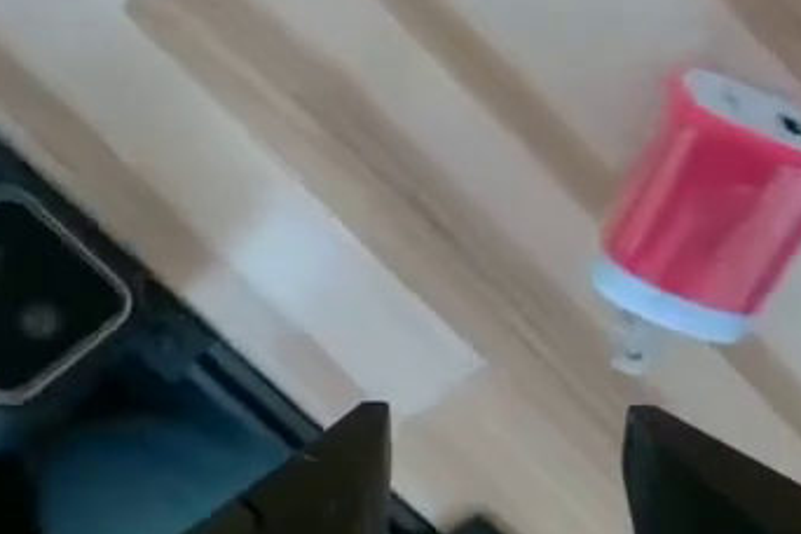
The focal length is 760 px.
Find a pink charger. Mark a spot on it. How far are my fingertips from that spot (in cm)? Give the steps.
Where the fingertips would meet: at (511, 435), depth ≈ 10.9 cm
Pink charger: at (741, 174), depth ≈ 11.0 cm
Ahead = object depth - fingertip depth = 11.0 - 10.9 = 0.1 cm
Right of the fingertips ≈ 3.3 cm
Down from the fingertips ≈ -3.7 cm
Total distance = sqrt(ahead^2 + right^2 + down^2) = sqrt(0.1^2 + 3.3^2 + (-3.7)^2) = 5.0 cm
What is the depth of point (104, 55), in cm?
16.8
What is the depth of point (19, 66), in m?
0.177
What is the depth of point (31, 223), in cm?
18.0
